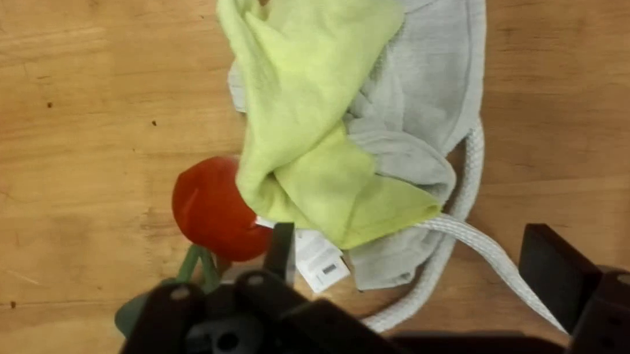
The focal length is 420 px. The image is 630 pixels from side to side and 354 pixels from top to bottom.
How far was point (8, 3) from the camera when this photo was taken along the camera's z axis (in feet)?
1.219

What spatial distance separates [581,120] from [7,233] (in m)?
0.475

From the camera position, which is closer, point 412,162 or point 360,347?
point 360,347

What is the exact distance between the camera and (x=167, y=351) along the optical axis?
0.290 feet

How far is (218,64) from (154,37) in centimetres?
6.0

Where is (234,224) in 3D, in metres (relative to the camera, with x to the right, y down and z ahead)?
(-0.051, 0.031, 0.273)

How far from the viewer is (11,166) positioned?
0.370 m

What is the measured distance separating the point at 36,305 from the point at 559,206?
0.431 m

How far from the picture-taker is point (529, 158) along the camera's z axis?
1.036 feet

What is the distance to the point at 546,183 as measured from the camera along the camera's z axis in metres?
0.313

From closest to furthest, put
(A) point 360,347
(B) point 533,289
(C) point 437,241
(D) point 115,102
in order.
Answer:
(A) point 360,347 < (B) point 533,289 < (C) point 437,241 < (D) point 115,102

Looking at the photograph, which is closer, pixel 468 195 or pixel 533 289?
pixel 533 289

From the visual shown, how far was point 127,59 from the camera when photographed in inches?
14.13

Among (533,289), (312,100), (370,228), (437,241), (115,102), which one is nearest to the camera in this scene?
(533,289)

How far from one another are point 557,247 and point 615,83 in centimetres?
24.8

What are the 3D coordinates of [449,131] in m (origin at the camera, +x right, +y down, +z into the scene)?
(0.100, -0.034, 0.311)

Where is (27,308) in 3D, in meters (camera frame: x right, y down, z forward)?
(-0.243, 0.112, 0.366)

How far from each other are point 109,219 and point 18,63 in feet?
0.510

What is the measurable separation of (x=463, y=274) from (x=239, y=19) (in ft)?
0.788

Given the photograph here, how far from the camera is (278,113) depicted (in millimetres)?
232

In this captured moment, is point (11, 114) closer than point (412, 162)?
No

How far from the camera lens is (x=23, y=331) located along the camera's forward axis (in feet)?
1.201

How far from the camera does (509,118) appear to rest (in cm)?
31.9
